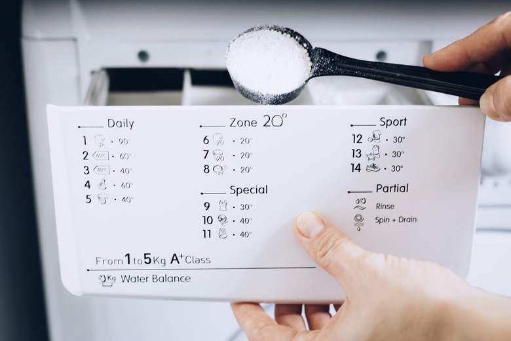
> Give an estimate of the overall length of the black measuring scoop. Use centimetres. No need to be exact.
14 centimetres
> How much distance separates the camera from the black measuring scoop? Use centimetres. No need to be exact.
39 centimetres
